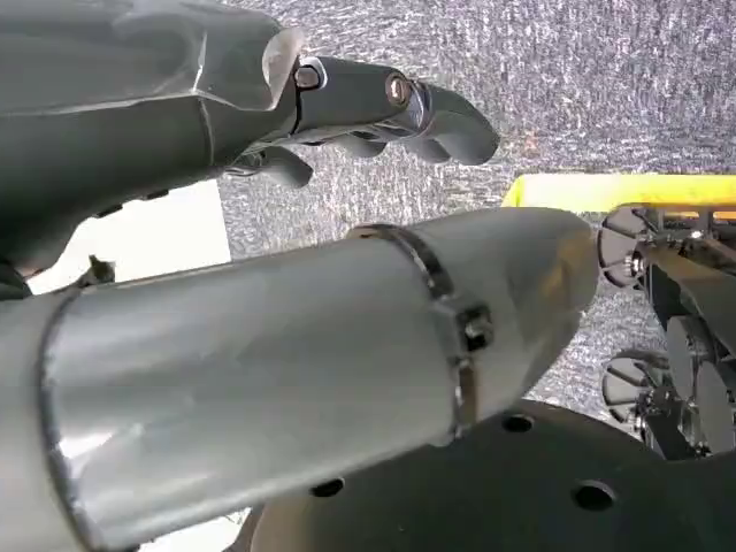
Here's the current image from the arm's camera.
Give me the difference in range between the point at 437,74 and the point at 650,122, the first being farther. approximately 0.128 metres
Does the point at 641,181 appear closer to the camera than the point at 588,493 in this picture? no
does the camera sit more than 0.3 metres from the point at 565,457 no
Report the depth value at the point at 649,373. approximately 0.516 metres
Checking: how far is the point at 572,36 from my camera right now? approximately 0.496 metres
